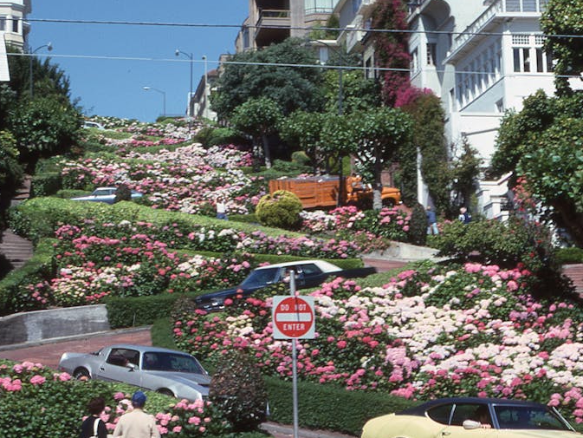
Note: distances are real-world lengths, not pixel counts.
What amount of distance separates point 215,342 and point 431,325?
198 inches

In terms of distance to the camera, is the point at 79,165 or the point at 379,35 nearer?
the point at 79,165

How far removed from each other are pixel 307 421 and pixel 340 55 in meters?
54.6

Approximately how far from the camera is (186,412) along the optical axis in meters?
17.2

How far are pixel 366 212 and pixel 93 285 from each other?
15941 mm

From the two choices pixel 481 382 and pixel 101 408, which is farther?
pixel 481 382

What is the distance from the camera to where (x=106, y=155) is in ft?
204

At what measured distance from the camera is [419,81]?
61.0 metres

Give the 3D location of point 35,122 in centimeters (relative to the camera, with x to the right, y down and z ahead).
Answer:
(-1243, -468, 5645)

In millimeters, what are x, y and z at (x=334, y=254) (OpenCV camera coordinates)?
(1479, 1215, 39811)

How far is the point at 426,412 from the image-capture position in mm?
17265

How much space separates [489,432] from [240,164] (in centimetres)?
5341

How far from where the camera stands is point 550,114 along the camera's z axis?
142ft

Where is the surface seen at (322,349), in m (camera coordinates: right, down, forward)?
(0.68, 2.83, 25.33)

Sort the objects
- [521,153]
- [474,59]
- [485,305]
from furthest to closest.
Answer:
[474,59], [521,153], [485,305]

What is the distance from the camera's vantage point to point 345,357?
24.9m

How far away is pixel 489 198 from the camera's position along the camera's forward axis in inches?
1853

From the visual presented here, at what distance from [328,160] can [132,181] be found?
32.2 feet

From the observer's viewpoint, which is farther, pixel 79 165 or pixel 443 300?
pixel 79 165

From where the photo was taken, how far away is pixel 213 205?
51.0 meters

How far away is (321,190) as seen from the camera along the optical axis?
168ft

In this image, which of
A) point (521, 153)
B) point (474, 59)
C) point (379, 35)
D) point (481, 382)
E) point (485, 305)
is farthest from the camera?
point (379, 35)

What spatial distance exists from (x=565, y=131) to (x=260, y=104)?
29.8m
